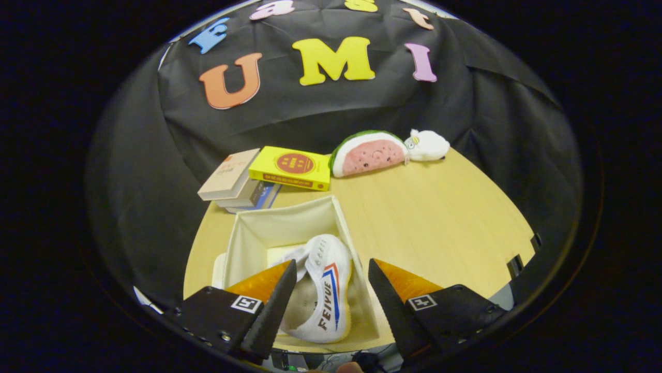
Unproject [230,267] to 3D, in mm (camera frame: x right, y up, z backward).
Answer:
(-168, -142, -197)

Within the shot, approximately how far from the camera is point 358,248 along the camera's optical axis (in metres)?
0.365

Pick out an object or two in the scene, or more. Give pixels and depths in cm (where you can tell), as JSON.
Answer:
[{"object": "watermelon plush", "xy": [367, 154], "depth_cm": 53.0}, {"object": "open box", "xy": [249, 232], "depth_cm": 30.0}, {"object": "white shoe", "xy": [323, 295]}, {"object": "table", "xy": [439, 217], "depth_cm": 39.5}, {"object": "small white plush", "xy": [428, 145], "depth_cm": 54.9}]

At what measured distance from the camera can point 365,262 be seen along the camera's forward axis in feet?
1.079

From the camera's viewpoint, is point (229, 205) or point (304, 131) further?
point (304, 131)

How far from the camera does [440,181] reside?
0.518 m

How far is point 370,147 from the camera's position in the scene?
1.727ft

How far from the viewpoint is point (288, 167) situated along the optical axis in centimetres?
52.5

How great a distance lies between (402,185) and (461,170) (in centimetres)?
31.8

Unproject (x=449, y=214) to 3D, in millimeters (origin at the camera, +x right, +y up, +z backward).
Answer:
(328, -83, -396)

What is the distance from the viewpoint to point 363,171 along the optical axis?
0.571 meters

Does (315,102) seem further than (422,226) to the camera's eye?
Yes

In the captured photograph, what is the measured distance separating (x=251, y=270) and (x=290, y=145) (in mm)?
663

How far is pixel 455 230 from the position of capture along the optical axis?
13.59 inches

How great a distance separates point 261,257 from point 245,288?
0.891 feet

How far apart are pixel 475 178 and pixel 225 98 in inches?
46.00

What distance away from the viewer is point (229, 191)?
0.424 metres

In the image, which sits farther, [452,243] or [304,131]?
[304,131]
